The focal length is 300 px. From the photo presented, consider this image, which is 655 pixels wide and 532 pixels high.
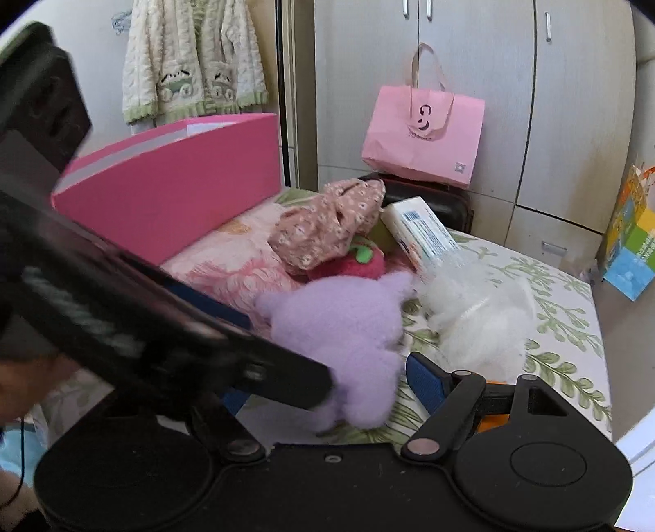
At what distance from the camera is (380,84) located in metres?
0.786

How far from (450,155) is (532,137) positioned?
0.291 meters

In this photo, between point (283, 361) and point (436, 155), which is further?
point (436, 155)

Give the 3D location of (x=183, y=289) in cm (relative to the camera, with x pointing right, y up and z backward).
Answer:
(-8.3, 0.1, -15.7)

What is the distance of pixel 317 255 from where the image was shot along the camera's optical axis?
7.75 inches

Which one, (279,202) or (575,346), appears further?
(279,202)

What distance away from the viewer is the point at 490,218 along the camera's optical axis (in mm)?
876

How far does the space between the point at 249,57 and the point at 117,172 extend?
3.408ft

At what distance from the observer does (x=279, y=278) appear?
249 millimetres

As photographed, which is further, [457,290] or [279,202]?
[279,202]

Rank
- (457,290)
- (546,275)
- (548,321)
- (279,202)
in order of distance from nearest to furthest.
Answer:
(457,290)
(548,321)
(546,275)
(279,202)

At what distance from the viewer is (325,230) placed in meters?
0.192

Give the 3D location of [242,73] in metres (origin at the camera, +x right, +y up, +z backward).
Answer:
(-0.335, 0.814, -0.897)

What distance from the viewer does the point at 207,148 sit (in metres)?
0.266

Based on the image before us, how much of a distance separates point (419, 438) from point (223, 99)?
1.209 m

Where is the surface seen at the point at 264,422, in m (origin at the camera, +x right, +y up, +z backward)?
(-0.036, -0.070, -0.149)

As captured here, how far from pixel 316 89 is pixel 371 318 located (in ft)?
3.330

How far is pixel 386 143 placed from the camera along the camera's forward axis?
77.2cm

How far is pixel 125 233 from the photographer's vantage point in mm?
218

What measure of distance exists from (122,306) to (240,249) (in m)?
0.244

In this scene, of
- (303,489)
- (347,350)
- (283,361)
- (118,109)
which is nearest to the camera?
(303,489)

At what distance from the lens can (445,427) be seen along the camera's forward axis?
0.064 m

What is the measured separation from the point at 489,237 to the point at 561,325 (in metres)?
0.811
